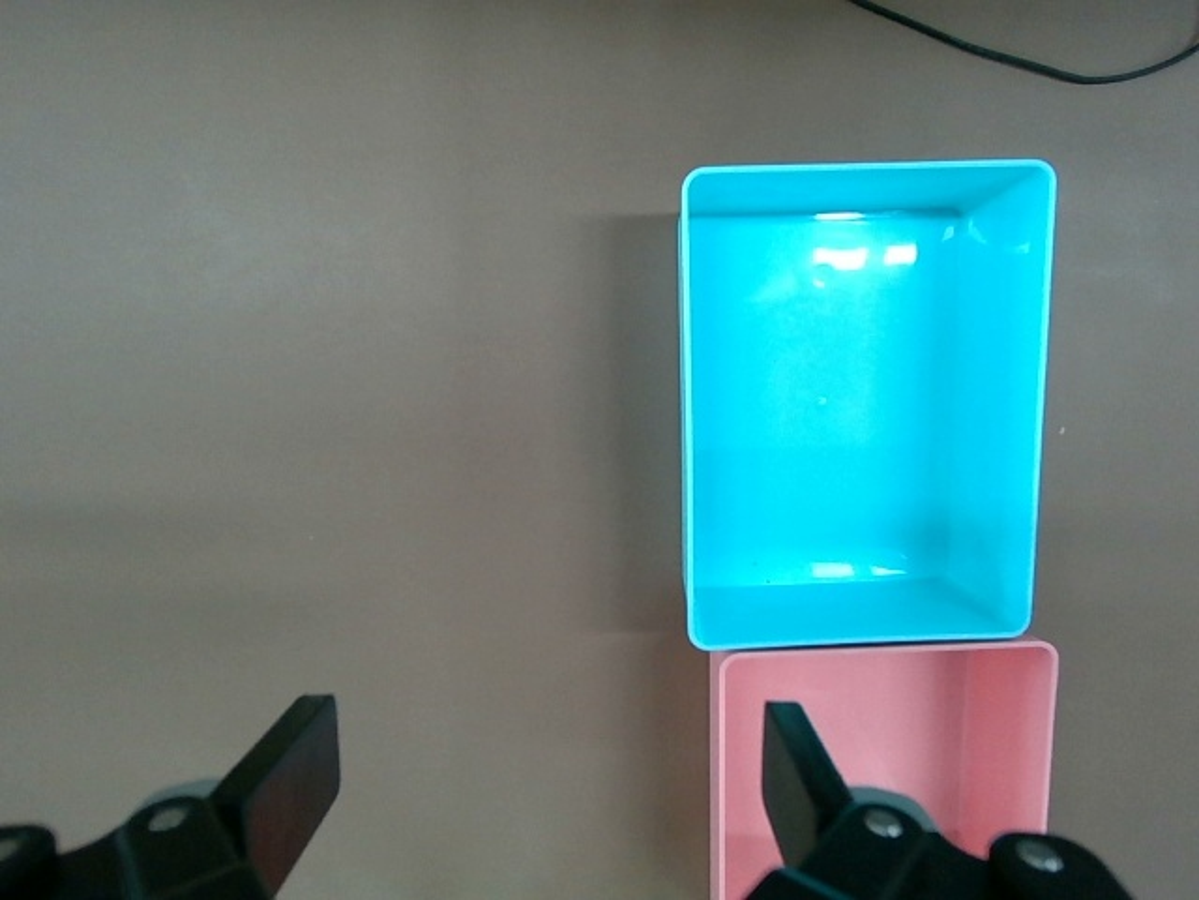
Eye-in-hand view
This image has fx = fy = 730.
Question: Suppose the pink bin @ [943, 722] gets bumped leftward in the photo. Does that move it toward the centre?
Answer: yes

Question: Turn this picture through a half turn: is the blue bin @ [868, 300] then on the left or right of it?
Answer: left

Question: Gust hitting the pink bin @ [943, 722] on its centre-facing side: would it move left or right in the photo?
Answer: right

